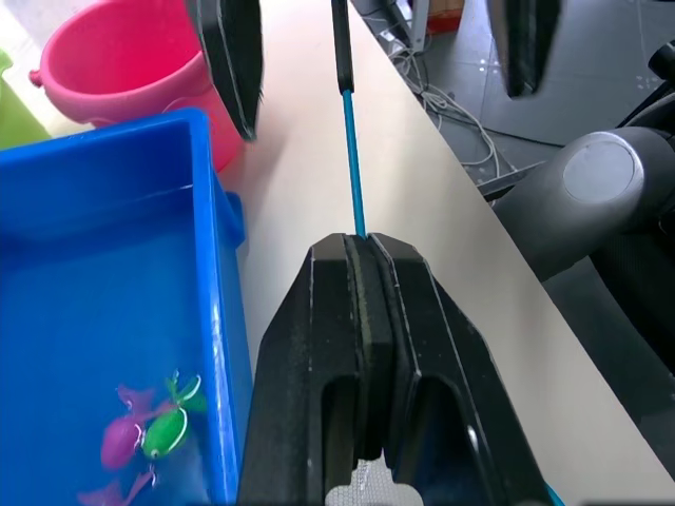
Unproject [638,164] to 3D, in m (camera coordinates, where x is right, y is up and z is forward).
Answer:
(0.260, 0.075, 0.352)

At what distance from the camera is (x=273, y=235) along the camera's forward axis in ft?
0.937

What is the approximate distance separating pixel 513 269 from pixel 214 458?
21.3 cm

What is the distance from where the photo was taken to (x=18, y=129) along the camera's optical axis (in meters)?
0.284

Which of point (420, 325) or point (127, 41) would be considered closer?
point (420, 325)

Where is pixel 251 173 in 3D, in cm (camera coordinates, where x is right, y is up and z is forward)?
(-6.6, 6.0, 31.6)

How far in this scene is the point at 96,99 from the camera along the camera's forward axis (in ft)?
0.759

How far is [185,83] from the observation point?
0.777ft

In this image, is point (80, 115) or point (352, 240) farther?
point (80, 115)

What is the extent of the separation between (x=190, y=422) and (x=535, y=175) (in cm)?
39.6

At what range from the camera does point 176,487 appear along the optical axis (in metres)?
0.193

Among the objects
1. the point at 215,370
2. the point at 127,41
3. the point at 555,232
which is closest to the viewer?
the point at 215,370

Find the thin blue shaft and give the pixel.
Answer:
(352, 149)

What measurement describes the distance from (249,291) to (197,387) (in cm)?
6.8

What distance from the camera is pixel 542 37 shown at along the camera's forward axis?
0.094 metres

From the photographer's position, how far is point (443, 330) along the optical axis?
6.1 centimetres

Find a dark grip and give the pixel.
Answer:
(340,42)

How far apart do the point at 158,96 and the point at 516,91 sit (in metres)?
0.204

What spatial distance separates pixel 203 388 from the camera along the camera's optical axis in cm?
21.3
